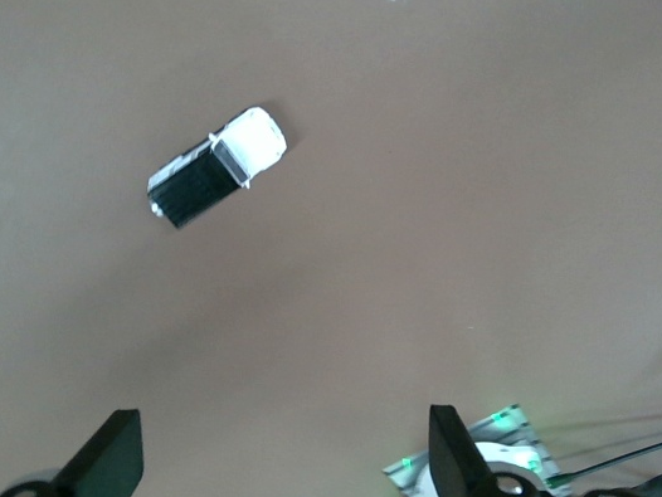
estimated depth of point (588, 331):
23.3 inches
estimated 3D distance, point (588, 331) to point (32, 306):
24.7 inches
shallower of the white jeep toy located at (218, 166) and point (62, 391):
The white jeep toy located at (218, 166)
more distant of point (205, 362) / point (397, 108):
Point (205, 362)
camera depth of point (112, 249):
18.9 inches
